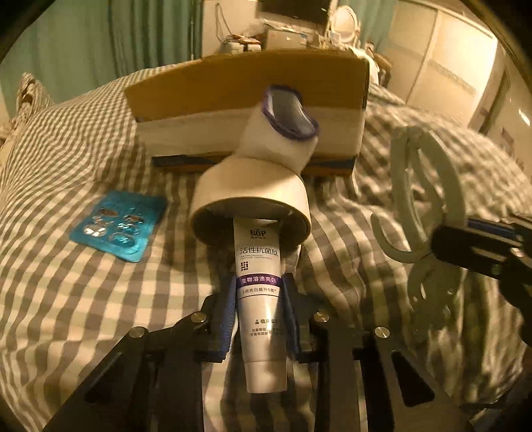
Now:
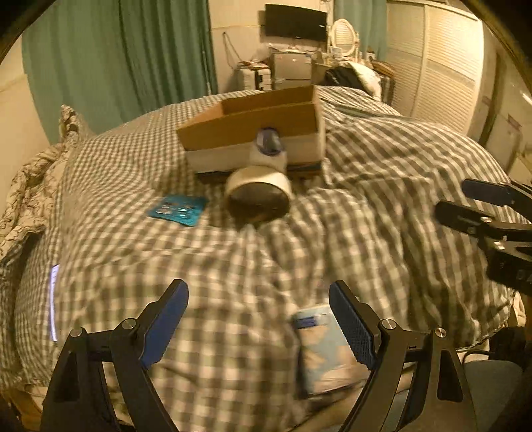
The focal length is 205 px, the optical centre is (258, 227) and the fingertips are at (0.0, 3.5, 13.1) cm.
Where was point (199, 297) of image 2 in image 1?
out of view
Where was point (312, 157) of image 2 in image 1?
[347, 148]
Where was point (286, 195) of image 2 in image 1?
[304, 221]
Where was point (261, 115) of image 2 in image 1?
[273, 63]
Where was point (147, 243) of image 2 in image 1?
[58, 317]
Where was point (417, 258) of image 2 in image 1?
[473, 334]
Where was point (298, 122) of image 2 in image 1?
[335, 85]
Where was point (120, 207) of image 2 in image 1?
[37, 221]
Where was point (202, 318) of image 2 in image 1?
out of view
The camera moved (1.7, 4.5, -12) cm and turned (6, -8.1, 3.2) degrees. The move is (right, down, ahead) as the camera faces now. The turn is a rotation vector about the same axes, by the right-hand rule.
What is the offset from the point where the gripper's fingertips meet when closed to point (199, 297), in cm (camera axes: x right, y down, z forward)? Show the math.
Same point in image 1: out of view, so can't triangulate
Estimated depth ≈ 14.9 cm
Right of the camera ≈ -4.6 cm
Down from the camera ≈ 5.5 cm
From the fingertips = (right, down, depth) - fingertips = (-4.6, 5.5, 14.9) - (0.0, 3.5, 13.1) = (-4.6, 2.0, 1.8) cm
Between the fingers? no
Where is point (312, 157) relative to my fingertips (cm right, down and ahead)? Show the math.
Same point in image 1: (347, 148)
Lens distortion: noticeable, but triangulation still works here
With the camera's turn undone = (347, 148) rotated by (-6, 8.1, -3.2) degrees = (376, 161)
Parallax in x = 376 - 312 = 64 px
Pixels from centre = 376 - 258 = 118 px
Depth = (focal length × move right - pixels from centre × move ahead) / parallax = (205 × 1.7 - 118 × (-12)) / 64 = (348.5 - (-1416)) / 64 = 1764.5 / 64 = 27.6 cm
Right of the camera ≈ 7.8 cm
Down from the camera ≈ -10.2 cm
From the fingertips = (right, down, depth) - fingertips = (7.8, -10.2, 27.6) - (0.0, 3.5, 13.1) = (7.8, -13.7, 14.5) cm
Between the fingers? no
